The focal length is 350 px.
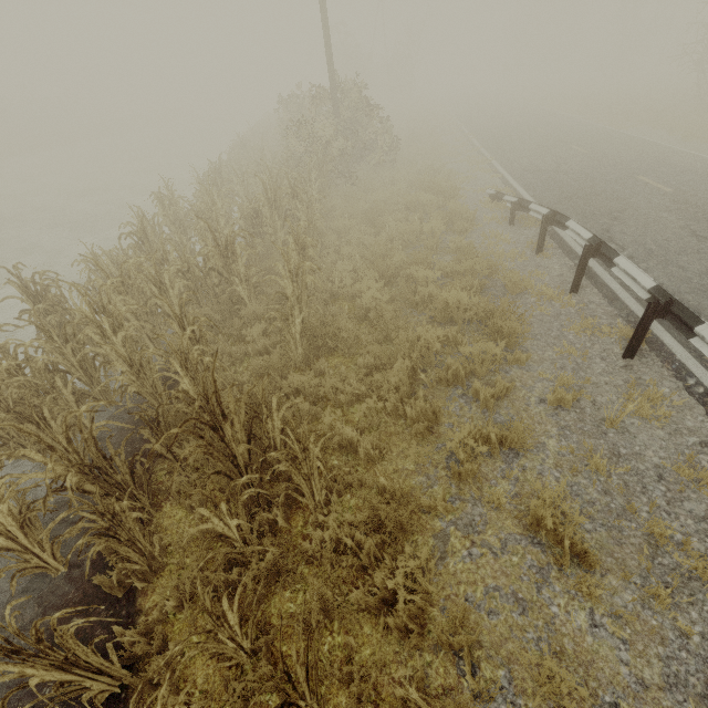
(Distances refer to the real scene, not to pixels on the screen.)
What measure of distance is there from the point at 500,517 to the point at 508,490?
33 centimetres

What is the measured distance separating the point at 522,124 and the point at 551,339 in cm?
2270

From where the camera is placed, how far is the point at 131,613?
340cm

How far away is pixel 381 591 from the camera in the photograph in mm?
3268

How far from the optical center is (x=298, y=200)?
948cm

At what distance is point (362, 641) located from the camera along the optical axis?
3068 millimetres

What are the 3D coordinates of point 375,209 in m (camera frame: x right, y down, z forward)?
(0.71, -4.76, 11.67)

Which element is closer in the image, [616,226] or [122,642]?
[122,642]

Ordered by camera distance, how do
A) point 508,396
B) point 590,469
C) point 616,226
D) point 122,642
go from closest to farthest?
1. point 122,642
2. point 590,469
3. point 508,396
4. point 616,226

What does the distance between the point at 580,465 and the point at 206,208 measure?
9702 millimetres

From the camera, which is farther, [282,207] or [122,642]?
[282,207]

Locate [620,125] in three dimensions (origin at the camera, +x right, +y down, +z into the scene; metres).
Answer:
(14.69, -12.61, 19.55)

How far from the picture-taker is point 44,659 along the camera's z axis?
2.40m

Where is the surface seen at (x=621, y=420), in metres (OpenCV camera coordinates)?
(3.32, 0.83, 4.40)

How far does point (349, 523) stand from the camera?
382 centimetres

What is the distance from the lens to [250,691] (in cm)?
277

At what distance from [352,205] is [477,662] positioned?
11632 millimetres

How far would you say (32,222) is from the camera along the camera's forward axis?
15.7 meters

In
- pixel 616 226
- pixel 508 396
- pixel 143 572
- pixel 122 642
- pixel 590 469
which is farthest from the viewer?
pixel 616 226

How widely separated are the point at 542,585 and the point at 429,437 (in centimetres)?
185

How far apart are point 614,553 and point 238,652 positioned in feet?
11.1

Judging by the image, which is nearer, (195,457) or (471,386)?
(195,457)
